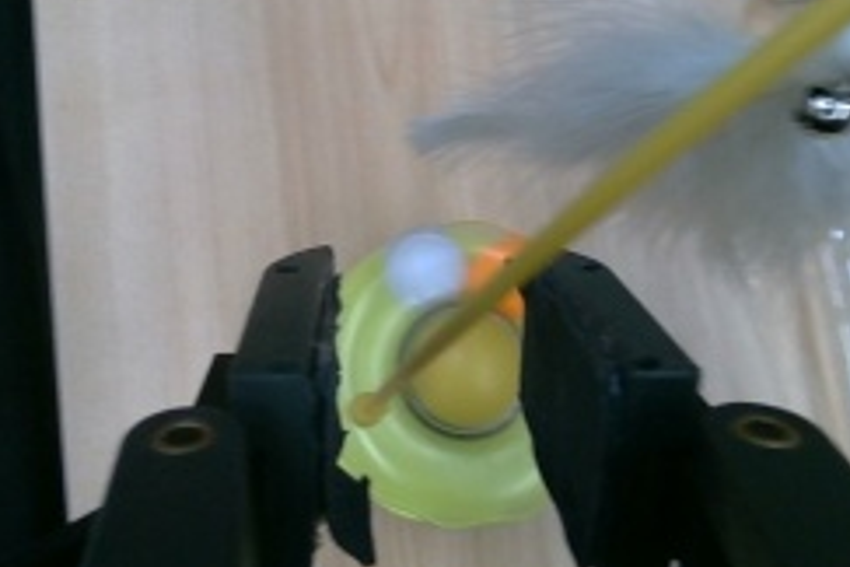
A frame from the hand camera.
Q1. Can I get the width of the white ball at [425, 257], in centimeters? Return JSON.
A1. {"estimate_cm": 2.2}

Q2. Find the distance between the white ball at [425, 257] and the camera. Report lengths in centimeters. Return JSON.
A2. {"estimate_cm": 21.8}

